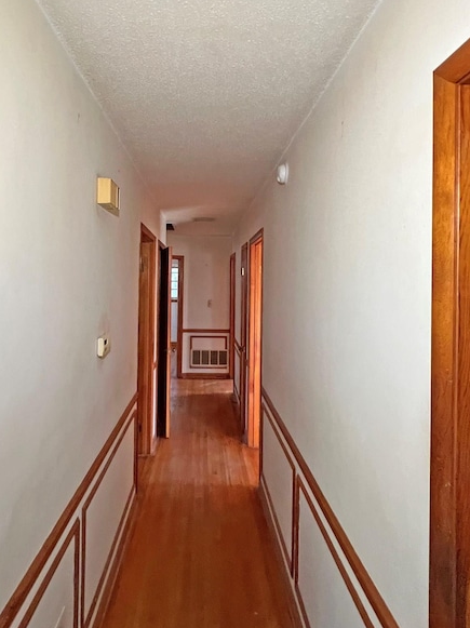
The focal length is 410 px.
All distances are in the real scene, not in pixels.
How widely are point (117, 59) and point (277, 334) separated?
1.86 metres

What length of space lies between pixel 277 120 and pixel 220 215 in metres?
3.05

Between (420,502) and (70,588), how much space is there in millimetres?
1308

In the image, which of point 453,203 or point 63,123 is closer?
point 453,203

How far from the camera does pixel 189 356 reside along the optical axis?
7.06 m

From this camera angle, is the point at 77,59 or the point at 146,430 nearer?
the point at 77,59

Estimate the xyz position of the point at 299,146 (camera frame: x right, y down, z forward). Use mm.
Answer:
(324, -860, 2065)

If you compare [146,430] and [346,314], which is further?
[146,430]

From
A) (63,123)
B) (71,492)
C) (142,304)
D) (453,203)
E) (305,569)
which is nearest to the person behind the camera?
(453,203)

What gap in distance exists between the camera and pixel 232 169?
9.20ft

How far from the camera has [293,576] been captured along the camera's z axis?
2.21 metres

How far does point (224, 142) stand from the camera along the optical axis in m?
2.23

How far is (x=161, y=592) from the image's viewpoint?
7.31 feet

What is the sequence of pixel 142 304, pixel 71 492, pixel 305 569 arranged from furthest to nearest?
pixel 142 304, pixel 305 569, pixel 71 492

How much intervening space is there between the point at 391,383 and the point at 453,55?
733mm

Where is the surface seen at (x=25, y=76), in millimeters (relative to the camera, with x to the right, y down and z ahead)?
(-549, -623, 974)

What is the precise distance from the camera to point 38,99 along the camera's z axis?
3.48ft

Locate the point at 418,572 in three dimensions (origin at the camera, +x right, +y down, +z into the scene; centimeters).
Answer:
(39, 56, 100)

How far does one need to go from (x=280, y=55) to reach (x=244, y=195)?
2.36 m

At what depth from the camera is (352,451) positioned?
137cm

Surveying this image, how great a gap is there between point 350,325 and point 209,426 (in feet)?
12.2

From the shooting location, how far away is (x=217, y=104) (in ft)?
5.66

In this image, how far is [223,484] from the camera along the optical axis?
3445 millimetres
